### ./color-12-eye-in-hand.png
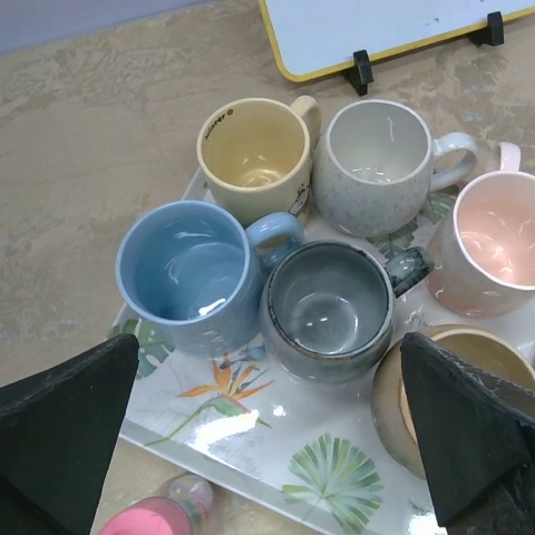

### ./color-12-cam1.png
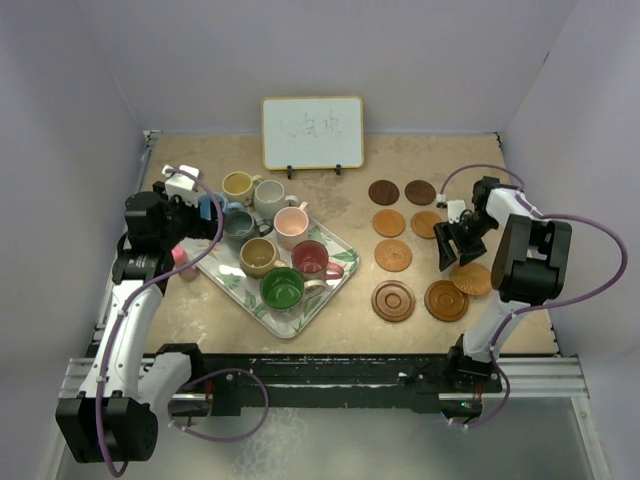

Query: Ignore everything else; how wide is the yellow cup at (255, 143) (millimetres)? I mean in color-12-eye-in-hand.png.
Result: 78
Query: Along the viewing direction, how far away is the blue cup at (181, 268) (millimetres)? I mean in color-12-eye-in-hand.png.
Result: 355
